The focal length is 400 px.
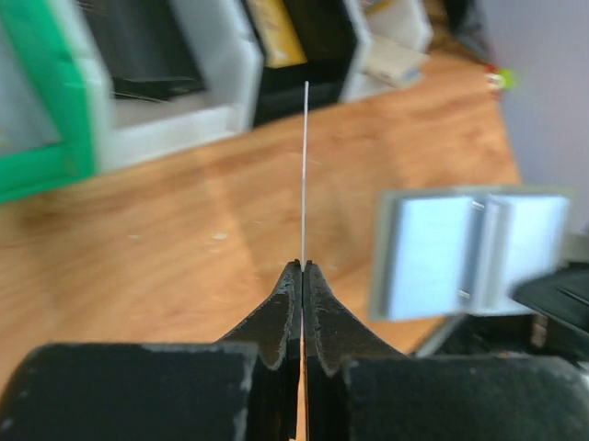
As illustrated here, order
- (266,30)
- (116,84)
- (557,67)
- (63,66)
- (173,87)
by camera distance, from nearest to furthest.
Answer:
1. (63,66)
2. (116,84)
3. (173,87)
4. (266,30)
5. (557,67)

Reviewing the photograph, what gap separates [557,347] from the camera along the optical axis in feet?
1.460

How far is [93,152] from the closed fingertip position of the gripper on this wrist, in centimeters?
16.9

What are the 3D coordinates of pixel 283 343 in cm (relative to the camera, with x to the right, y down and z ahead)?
(-0.2, 2.4, 7.7)

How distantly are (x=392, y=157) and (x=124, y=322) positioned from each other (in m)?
0.349

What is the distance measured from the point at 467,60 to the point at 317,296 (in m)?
0.662

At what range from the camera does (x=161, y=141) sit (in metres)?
0.278

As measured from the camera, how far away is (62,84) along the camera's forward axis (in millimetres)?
213

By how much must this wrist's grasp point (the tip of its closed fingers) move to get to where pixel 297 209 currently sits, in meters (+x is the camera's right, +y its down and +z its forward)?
(0.000, -0.029, 0.239)

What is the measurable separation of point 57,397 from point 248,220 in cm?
32.3

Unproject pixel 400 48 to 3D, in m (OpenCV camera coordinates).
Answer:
(0.114, -0.185, 0.423)

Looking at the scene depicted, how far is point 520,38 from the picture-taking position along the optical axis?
665 millimetres

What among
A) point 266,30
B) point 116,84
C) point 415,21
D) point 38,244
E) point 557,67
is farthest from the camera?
point 557,67

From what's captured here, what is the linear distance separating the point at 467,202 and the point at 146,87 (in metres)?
0.246

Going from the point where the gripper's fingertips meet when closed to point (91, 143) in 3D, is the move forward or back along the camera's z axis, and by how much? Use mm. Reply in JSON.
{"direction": "forward", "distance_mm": 92}

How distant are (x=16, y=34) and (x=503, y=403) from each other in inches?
11.65

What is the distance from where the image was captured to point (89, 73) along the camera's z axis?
216 millimetres

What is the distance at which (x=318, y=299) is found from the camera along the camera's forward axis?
10.4 cm

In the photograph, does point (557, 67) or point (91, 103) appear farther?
point (557, 67)

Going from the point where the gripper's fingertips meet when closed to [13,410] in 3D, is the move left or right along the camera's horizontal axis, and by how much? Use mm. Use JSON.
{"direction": "left", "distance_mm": 25}

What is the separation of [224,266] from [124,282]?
0.258 feet

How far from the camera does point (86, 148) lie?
0.241 meters

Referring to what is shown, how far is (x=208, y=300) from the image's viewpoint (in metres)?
0.322

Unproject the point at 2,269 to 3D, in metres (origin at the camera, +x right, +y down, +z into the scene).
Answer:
(-0.179, 0.030, 0.247)

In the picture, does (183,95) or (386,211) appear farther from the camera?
(183,95)

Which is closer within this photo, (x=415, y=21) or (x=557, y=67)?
(x=415, y=21)

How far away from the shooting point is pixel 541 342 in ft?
1.509
